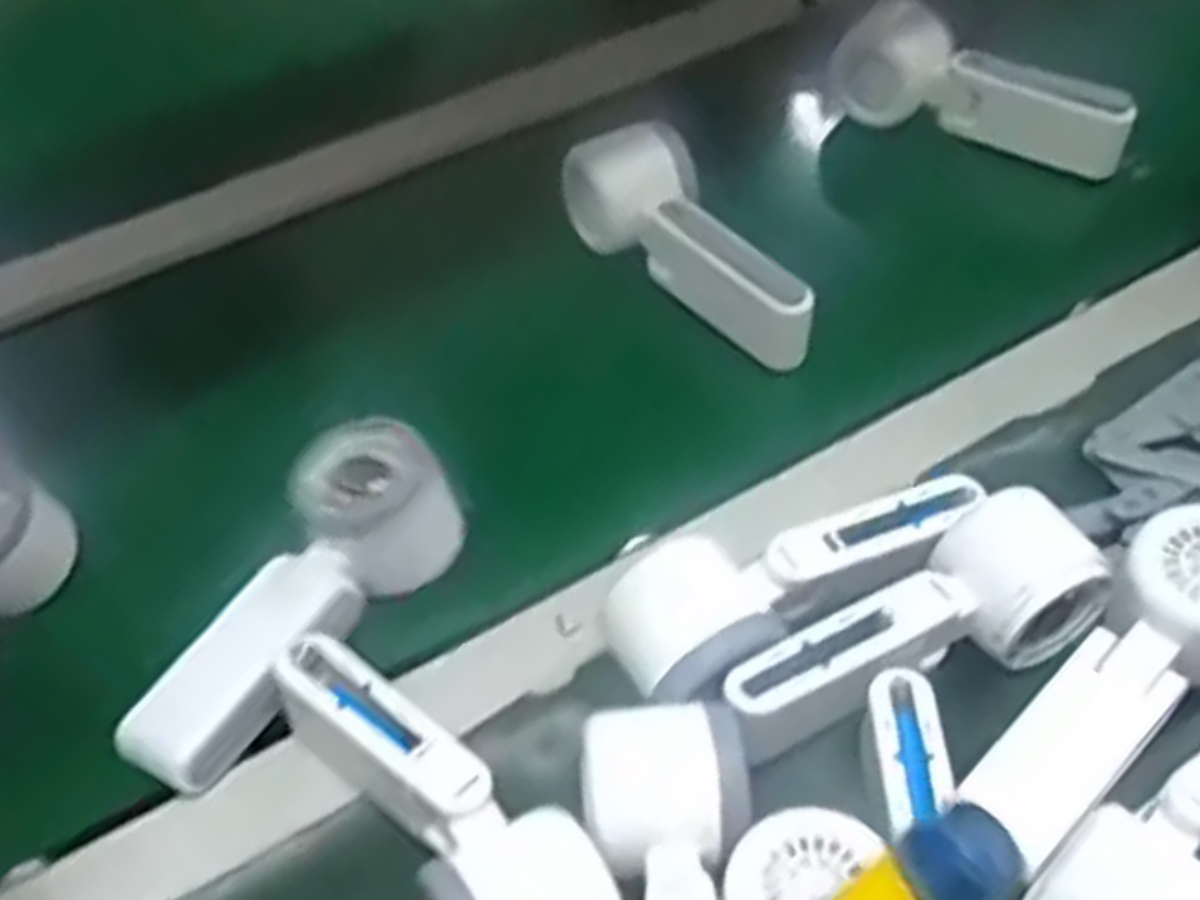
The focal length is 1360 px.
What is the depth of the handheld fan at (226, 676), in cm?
53.9
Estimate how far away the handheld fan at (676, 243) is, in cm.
67.6
